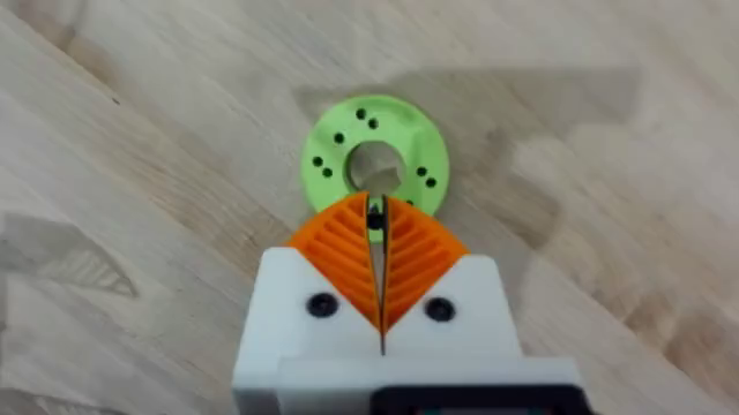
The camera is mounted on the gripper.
> The spot at 19,65 — depth? In centimeters, please.
27.7 centimetres
> Work out how far the spot at 469,89 is from the camera's viewpoint. In centimeters, please.
26.5 centimetres
> Distance of the spot at 587,219 from the lens? In centimeters, please.
27.4 centimetres
> Is distance camera to the spot at 576,30 smaller than 11 centimetres?
no
> How far apart, point to point, are the spot at 228,32 and the spot at 469,89? In centimeters, please.
15.6 centimetres
